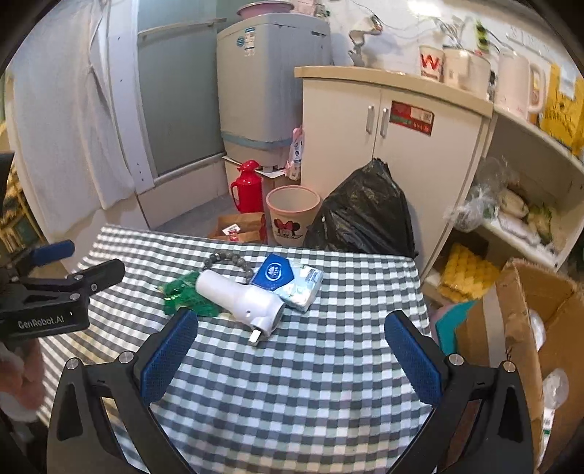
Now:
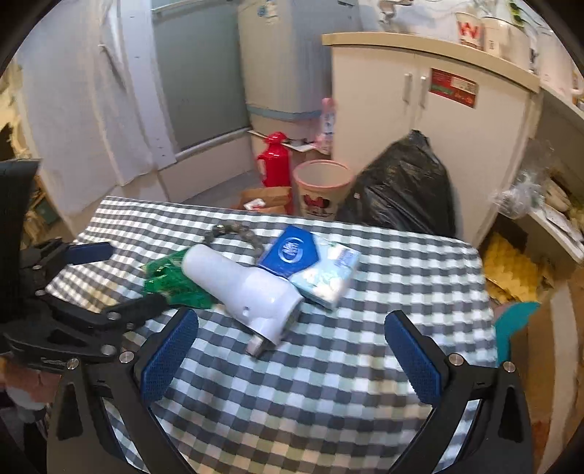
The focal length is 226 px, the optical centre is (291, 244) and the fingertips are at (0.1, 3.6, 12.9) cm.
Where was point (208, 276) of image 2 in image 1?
[217, 292]
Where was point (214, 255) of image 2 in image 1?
[219, 277]
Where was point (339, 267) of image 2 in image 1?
[308, 282]
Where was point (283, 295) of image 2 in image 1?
[272, 302]
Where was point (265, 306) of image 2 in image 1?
[261, 309]
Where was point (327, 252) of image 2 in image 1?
[299, 272]
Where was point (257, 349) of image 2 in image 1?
[256, 340]
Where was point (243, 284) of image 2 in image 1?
[244, 297]
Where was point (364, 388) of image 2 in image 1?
[331, 361]
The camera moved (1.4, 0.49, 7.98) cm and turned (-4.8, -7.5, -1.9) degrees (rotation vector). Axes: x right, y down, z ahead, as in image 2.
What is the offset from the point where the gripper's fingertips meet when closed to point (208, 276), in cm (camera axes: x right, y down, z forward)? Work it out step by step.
Match in image 1: (217, 292)
Lens distortion: small
Corrected for the turn = (217, 292) rotated by (4.8, 7.5, 1.9) degrees = (248, 269)
Parallax in x = 248 - 208 = 40 px
Pixels from centre = 248 - 291 = -43 px
Depth = (focal length * move right - pixels from centre * move ahead) / parallax = (226 * 1.4 - (-43) * 7.98) / 40 = (316.4 - (-343.14)) / 40 = 659.54 / 40 = 16.5 cm
Right of the camera ~ -6.4 cm
Down from the camera ~ 2.4 cm
Offset = (right, down, depth) - fingertips = (-6.4, 2.4, 16.5) - (0.1, 3.6, 12.9) = (-6.5, -1.2, 3.6) cm
Between the fingers? no
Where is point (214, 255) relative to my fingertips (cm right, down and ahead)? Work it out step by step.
Match in image 1: (219, 277)
Lens distortion: small
Corrected for the turn = (219, 277) rotated by (4.8, 7.5, 1.9) degrees = (250, 255)
Parallax in x = 250 - 214 = 36 px
Pixels from centre = 250 - 291 = -41 px
Depth = (focal length * move right - pixels from centre * move ahead) / parallax = (226 * 1.4 - (-41) * 7.98) / 36 = (316.4 - (-327.18)) / 36 = 643.58 / 36 = 17.9 cm
Right of the camera ~ -6.4 cm
Down from the camera ~ 0.8 cm
Offset = (right, down, depth) - fingertips = (-6.4, 0.8, 17.9) - (0.1, 3.6, 12.9) = (-6.5, -2.8, 5.0) cm
Between the fingers? no
